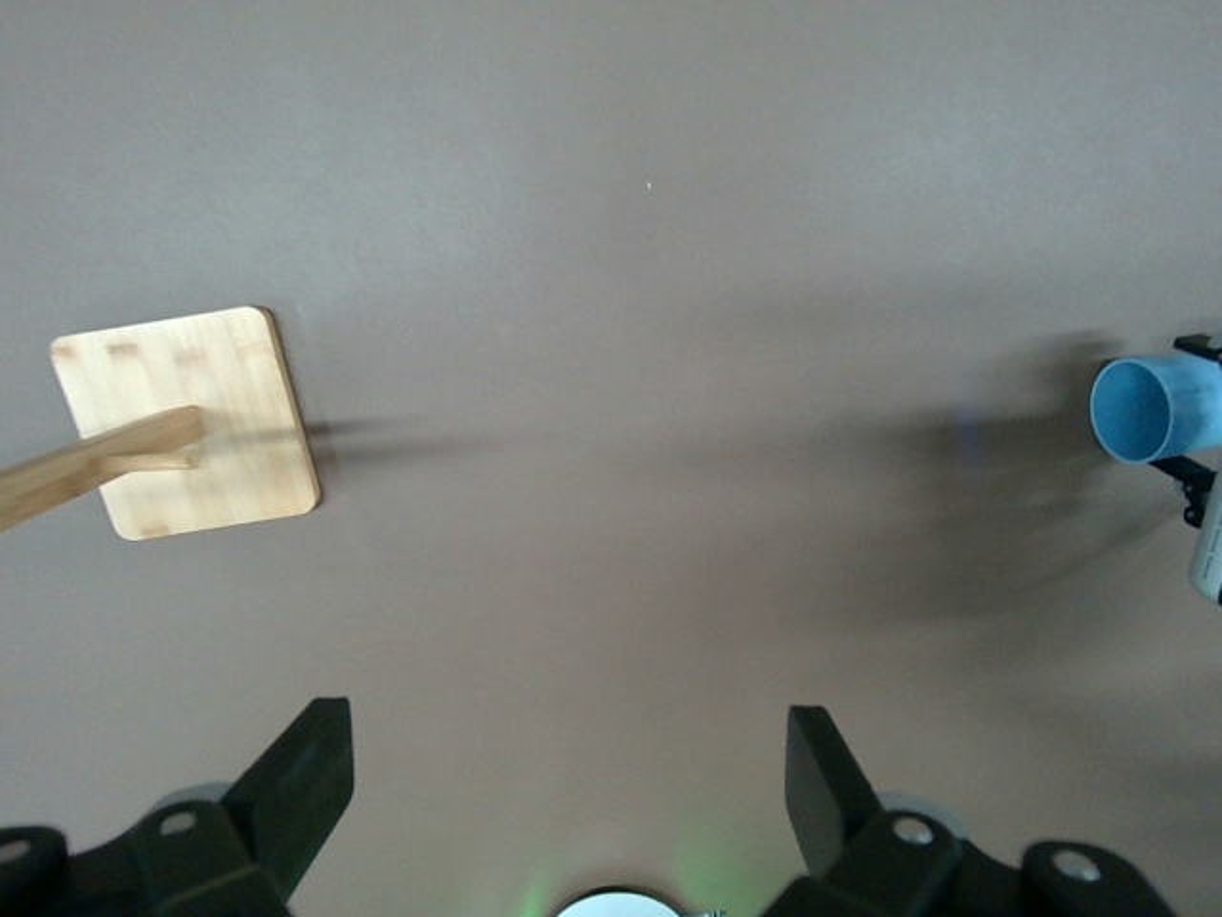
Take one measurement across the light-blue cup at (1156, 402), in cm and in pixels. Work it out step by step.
Actual span ~ 7.4 cm
Edge pixels: (1156, 356), (1156, 459)
Span in pixels = 459 - 356 = 103 px
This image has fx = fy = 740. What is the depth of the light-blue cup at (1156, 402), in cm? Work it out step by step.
Distance from the camera = focal length * actual span / span in pixels = 740 * 7.4 / 103 = 53.2 cm
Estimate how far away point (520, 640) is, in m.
0.62
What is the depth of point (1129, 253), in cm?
55.4
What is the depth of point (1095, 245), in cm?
55.1
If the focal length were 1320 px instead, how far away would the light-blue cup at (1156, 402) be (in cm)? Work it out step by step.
Distance from the camera = focal length * actual span / span in pixels = 1320 * 7.4 / 103 = 94.8 cm
